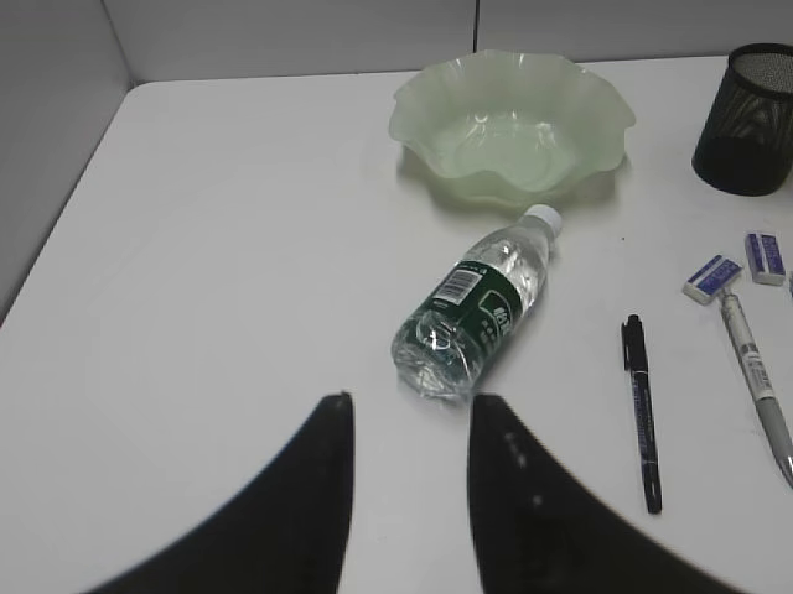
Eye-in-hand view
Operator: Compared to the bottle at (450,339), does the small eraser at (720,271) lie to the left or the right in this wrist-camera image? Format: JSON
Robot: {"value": "right"}
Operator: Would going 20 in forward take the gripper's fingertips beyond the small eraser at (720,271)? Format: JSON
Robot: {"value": true}
